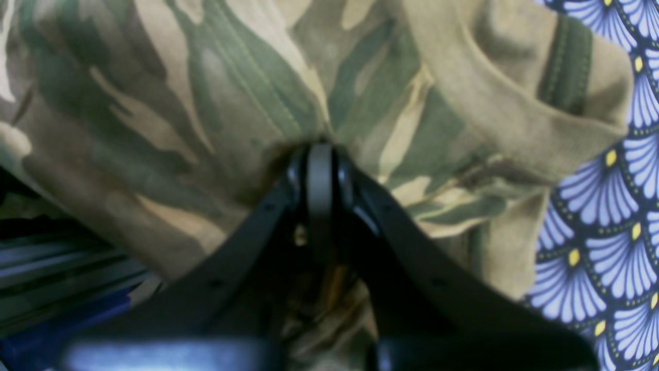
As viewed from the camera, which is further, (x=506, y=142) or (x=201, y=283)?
(x=506, y=142)

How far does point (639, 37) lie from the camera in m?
0.100

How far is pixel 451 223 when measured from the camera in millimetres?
108

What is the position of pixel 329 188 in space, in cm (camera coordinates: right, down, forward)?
(0.0, 0.1, 9.0)

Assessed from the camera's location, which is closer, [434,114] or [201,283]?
[201,283]

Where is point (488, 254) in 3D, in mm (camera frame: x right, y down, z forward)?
(60, 26, 108)

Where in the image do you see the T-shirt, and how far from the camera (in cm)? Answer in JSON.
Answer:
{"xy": [180, 103], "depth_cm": 9.9}

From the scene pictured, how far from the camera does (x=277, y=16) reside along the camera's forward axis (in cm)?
9.7

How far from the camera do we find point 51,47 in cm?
10.3

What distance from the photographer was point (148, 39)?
97 mm

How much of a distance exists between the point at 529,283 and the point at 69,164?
0.180 meters

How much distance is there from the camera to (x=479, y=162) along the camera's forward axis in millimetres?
102

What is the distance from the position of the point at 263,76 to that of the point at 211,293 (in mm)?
72

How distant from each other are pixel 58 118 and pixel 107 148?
0.022 m

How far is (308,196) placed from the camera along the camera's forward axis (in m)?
0.090

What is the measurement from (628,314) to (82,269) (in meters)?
0.382

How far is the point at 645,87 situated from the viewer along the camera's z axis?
0.100 m
